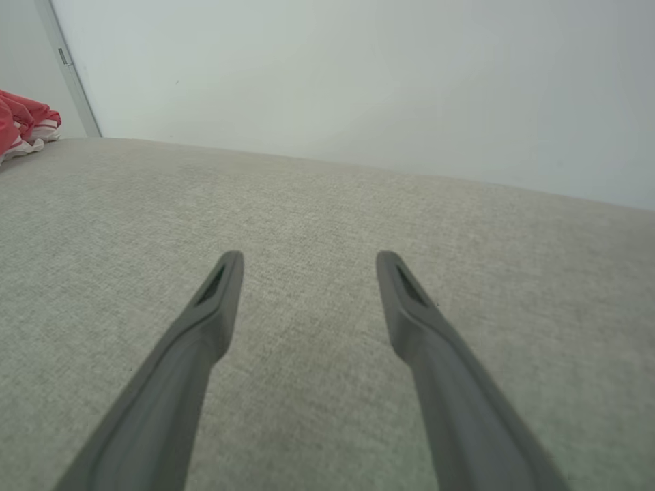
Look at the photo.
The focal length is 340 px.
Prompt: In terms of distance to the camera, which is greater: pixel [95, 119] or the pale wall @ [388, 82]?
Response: That's pixel [95, 119].

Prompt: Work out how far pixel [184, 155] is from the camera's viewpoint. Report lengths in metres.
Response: I'd say 0.324m.

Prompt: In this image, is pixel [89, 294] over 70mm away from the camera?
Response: yep

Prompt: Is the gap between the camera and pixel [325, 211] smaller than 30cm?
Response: yep

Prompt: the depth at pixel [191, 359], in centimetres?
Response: It's roughly 7.1cm from the lens.

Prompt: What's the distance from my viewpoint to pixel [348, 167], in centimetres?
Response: It's roughly 29.6cm from the lens.

